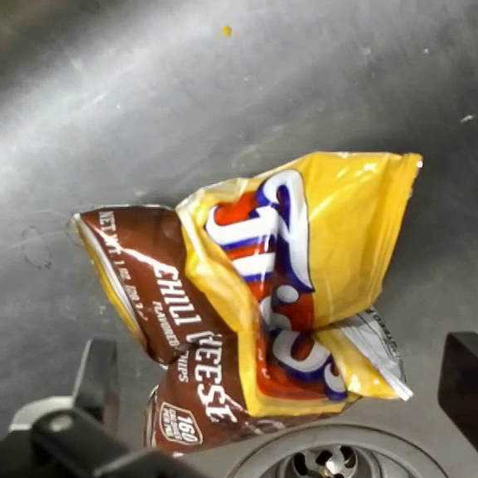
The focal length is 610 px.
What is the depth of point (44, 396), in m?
0.272
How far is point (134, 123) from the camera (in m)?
0.225
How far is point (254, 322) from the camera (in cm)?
17.5
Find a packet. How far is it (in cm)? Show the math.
Position in the image: (243, 273)
Edges: (244, 178), (305, 422)
Apparent size = √((305 − 244)² + (422 − 178)²) = 252 px
Physical size ≈ 7.7 cm
Distance = focal length × physical size ÷ apparent size = 610 × 7.7 ÷ 252 = 18.6 cm
